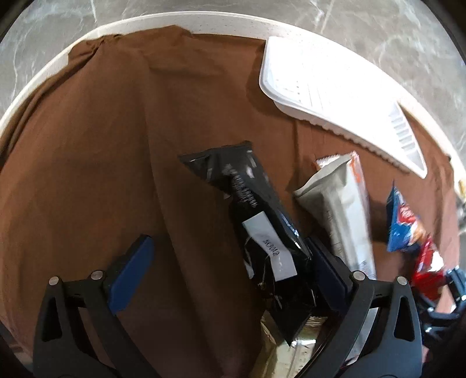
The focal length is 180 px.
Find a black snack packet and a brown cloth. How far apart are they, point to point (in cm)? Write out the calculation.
Black snack packet: pixel (277, 257), depth ≈ 8.2 cm
Brown cloth: pixel (93, 175), depth ≈ 11.5 cm
Difference in the image plane ≈ 14.0 cm
Depth difference = 11.5 - 8.2 = 3.3 cm
Straight-line distance = √(difference in the image plane² + depth difference²) = √(14.0² + 3.3²) = 14.4 cm
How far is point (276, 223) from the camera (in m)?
0.084
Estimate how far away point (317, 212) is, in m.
0.107
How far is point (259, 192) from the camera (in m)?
0.086
